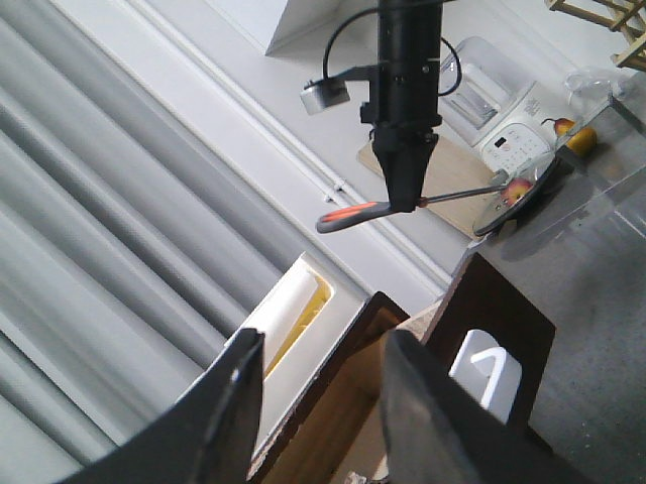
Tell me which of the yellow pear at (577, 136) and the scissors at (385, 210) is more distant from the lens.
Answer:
the yellow pear
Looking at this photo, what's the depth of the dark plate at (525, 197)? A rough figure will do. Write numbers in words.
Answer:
one hundred seven centimetres
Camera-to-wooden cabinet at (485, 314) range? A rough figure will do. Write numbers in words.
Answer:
thirty-three centimetres
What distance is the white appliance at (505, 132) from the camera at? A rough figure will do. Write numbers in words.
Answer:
one hundred thirty centimetres
